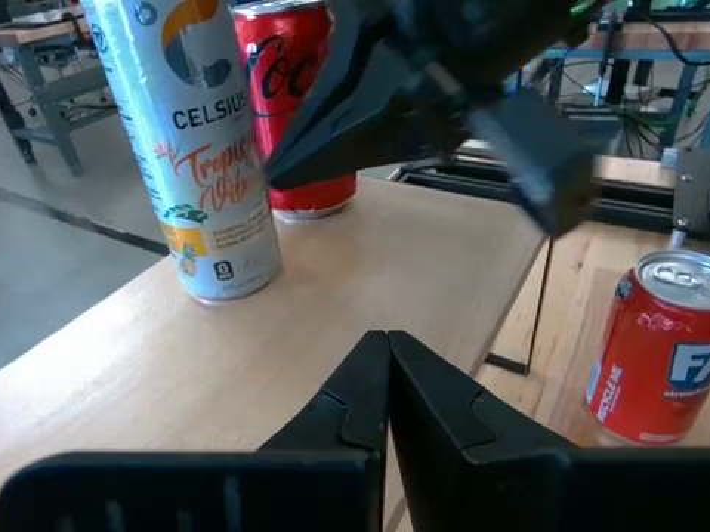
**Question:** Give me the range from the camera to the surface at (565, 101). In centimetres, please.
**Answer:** 243.6 centimetres

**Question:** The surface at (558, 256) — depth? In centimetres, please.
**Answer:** 50.5 centimetres

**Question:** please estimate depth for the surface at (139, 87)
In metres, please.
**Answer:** 0.183 metres

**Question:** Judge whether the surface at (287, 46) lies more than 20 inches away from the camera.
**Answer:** no

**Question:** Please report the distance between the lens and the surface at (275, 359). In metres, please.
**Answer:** 0.218 metres

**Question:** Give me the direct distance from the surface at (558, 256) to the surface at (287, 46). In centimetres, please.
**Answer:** 37.0 centimetres

